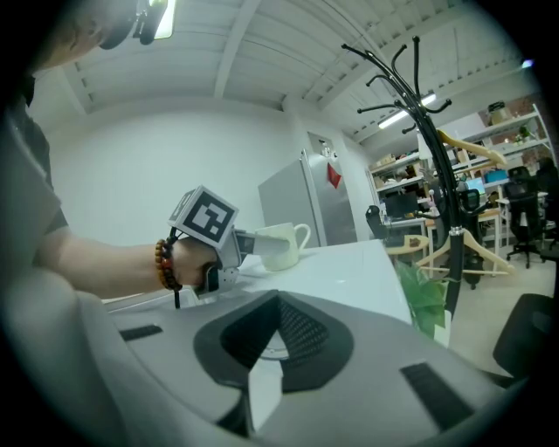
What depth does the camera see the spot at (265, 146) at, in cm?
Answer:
130.9 centimetres
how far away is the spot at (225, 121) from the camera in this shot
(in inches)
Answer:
44.3 inches
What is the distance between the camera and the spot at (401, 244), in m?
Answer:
1.014 metres
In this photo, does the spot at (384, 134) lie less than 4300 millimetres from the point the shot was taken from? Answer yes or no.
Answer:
yes
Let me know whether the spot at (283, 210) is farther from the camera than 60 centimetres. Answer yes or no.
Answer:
yes
